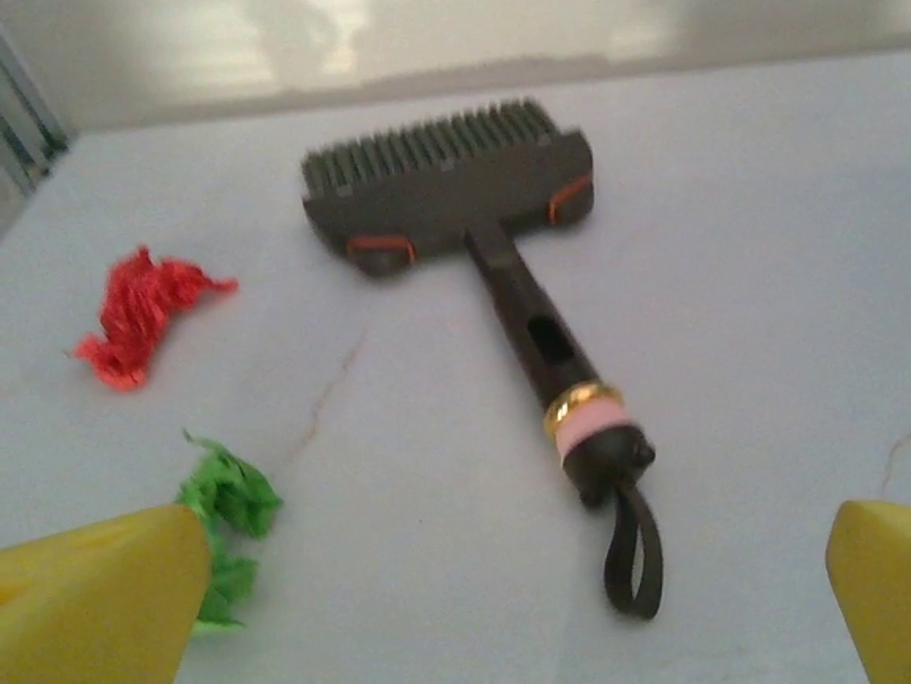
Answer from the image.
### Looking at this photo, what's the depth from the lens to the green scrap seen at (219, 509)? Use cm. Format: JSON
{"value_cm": 20.2}

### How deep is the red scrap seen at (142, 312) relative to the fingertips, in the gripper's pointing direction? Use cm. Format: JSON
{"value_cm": 16.9}

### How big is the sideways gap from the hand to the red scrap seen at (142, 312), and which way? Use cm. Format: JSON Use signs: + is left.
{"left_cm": 16.0}

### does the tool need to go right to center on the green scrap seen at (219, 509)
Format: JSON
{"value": false}

